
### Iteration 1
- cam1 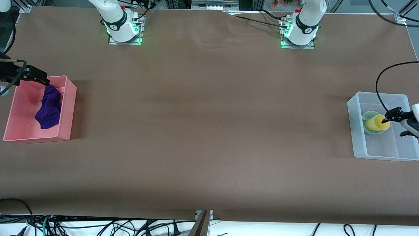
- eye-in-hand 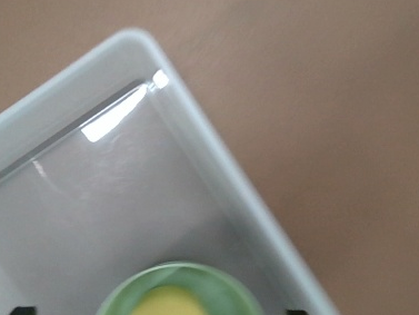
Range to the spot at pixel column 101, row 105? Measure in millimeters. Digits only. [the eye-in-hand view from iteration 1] 321

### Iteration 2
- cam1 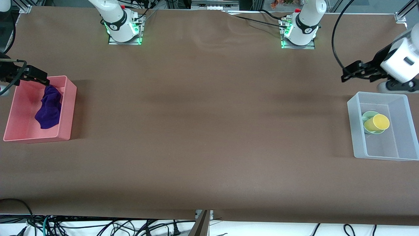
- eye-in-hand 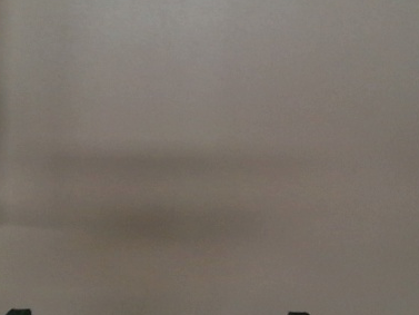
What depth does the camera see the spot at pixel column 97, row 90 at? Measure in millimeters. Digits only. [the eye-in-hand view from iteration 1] 293
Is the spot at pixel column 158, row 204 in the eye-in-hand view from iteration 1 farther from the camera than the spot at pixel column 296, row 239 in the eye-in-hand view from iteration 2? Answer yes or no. No.
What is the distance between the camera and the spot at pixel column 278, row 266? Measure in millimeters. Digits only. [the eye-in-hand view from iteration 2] 659
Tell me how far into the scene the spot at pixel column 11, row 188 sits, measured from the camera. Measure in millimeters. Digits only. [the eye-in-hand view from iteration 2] 599
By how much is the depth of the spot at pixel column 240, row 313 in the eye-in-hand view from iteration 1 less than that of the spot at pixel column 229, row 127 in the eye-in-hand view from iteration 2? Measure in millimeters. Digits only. 271
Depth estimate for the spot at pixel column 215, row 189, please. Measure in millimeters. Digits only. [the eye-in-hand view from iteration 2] 620
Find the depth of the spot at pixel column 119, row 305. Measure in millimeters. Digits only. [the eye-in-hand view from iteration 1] 321
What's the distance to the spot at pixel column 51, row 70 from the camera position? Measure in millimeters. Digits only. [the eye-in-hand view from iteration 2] 561
